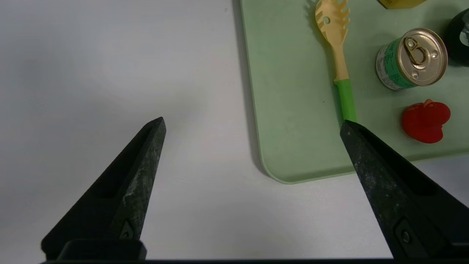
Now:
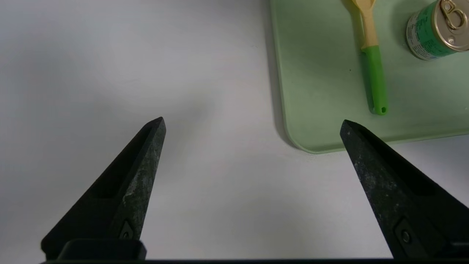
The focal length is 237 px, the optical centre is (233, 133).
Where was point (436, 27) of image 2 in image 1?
[400, 62]
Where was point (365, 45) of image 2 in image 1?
[336, 78]
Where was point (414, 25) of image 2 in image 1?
[382, 59]
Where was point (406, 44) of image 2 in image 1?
[376, 76]
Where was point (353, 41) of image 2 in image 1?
[326, 73]
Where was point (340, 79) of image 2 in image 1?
[313, 111]
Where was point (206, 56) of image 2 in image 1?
[185, 92]
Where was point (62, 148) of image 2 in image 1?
[45, 185]
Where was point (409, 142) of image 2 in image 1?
hidden
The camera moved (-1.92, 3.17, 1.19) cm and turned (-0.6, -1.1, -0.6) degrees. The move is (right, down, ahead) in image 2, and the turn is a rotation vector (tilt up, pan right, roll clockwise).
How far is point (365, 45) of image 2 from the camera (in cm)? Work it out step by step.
In image 1: (336, 78)
Lens distortion: small
Corrected for the turn = (336, 78) rotated by (0.6, 1.1, 0.6) degrees = (342, 76)
Shift in y = 76 - 45 = 31 px
Pixels from centre = 76 - 133 = -57 px
Depth = (focal length * move down - pixels from centre * move ahead) / shift = (237 * 3.17 - (-57) * 1.19) / 31 = (751.29 - (-67.83)) / 31 = 819.12 / 31 = 26.4 cm
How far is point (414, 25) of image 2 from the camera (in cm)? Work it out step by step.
In image 1: (382, 59)
Lens distortion: small
Corrected for the turn = (382, 59) rotated by (0.6, 1.1, 0.6) degrees = (390, 57)
Shift in y = 57 - 25 = 32 px
Pixels from centre = 57 - 133 = -76 px
Depth = (focal length * move down - pixels from centre * move ahead) / shift = (237 * 3.17 - (-76) * 1.19) / 32 = (751.29 - (-90.44)) / 32 = 841.73 / 32 = 26.3 cm
